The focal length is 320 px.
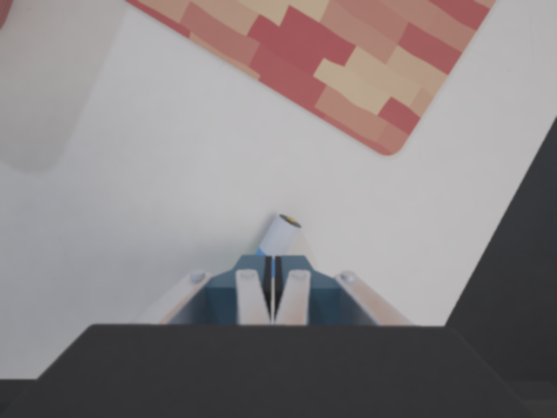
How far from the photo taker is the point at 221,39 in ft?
0.491

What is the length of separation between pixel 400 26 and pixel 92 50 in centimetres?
14.4

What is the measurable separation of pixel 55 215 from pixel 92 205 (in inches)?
0.82

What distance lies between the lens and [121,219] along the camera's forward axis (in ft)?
0.556

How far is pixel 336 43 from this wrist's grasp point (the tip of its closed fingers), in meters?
0.112

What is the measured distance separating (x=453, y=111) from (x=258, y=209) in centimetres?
10.8

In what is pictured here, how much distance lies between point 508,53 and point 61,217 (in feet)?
0.773

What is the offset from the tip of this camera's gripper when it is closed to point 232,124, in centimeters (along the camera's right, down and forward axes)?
(-2.0, -7.0, 3.4)

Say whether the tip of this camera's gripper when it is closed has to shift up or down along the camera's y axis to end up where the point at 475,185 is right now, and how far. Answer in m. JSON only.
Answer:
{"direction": "up", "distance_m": 0.041}

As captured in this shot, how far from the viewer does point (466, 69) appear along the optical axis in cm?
15.4

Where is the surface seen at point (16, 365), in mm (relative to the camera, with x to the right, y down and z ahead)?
(-152, 91, 188)

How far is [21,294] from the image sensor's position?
0.585ft

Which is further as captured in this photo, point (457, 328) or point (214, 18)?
point (457, 328)

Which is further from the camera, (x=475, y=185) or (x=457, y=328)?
(x=457, y=328)

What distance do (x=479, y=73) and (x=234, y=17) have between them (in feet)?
0.390

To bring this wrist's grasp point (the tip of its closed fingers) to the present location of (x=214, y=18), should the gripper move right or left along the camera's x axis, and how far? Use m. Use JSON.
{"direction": "left", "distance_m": 0.027}

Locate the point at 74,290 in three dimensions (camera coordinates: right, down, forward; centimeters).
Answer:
(-11.2, 4.5, 17.8)

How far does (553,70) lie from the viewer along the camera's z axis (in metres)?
0.155

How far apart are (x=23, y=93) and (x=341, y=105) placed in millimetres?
153

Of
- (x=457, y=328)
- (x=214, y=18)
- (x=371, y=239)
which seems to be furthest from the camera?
(x=457, y=328)

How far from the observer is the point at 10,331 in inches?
7.21

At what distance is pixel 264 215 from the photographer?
0.169 metres

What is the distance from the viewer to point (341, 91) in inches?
6.10

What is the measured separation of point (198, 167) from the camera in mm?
164

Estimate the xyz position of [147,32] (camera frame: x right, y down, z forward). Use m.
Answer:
(-0.061, -0.082, 0.150)

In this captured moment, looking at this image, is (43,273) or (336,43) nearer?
(336,43)

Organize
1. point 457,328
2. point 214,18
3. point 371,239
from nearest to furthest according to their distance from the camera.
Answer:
point 214,18, point 371,239, point 457,328
